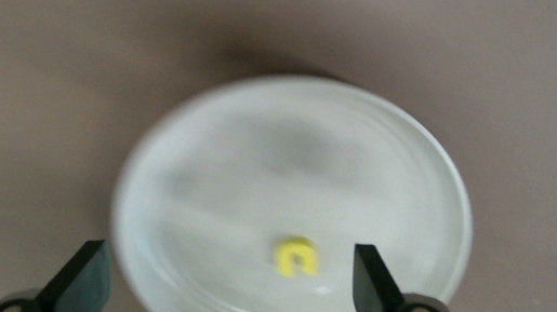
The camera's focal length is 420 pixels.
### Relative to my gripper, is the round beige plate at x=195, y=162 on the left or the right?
left

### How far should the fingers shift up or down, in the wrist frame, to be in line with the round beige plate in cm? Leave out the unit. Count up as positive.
1.4

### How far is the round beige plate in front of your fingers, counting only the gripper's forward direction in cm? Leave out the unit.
8.1

